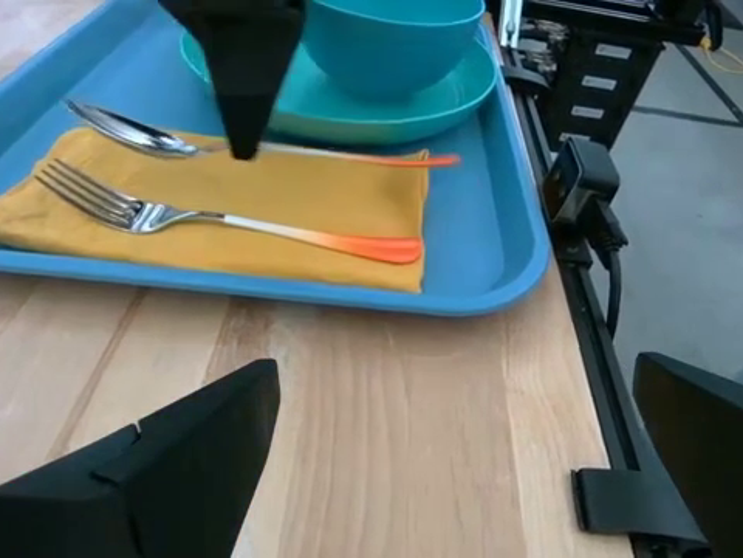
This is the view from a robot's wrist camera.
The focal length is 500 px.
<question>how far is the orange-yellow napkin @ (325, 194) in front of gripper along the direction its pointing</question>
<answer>Measured along the approach axis, the fingertips are short of the orange-yellow napkin @ (325, 194) by 22.0 cm.</answer>
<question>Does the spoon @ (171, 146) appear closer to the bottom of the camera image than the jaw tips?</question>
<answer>No.</answer>
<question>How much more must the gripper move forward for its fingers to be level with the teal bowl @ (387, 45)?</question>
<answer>The fingertips would come level with the teal bowl @ (387, 45) after a forward move of 29.0 cm.</answer>
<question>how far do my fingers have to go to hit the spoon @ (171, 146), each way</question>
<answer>From the current fingertip position, the spoon @ (171, 146) is reached by moving 13.7 cm to the left, 3.4 cm up and 17.9 cm forward.</answer>
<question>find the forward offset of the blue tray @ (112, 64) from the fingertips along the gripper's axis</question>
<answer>Depth-wise, along the approach, the blue tray @ (112, 64) lies in front of the fingers by 35.1 cm.</answer>
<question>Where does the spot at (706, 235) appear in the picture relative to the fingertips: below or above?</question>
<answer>In the picture, the spot at (706, 235) is above the fingertips.</answer>
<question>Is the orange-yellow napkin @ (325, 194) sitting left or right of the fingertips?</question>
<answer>Compared with the jaws, the orange-yellow napkin @ (325, 194) is off to the left.</answer>
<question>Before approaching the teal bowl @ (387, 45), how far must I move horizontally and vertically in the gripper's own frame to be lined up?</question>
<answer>In the tool frame, pointing the fingers straight at the teal bowl @ (387, 45) calls for a shift of 2.4 cm to the left and 9.3 cm up.</answer>
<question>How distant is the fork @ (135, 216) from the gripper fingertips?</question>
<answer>The fork @ (135, 216) is located 24.0 cm from the end effector's fingertips.</answer>
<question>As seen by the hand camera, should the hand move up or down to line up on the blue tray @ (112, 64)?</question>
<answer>Seen from the hand camera, aiming at the blue tray @ (112, 64) calls for a shift up.</answer>
